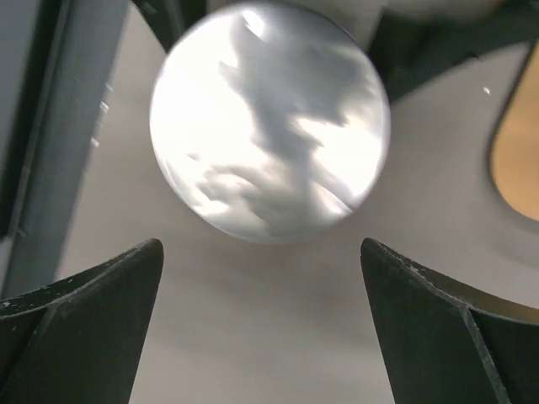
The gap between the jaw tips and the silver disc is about 0.063 m.
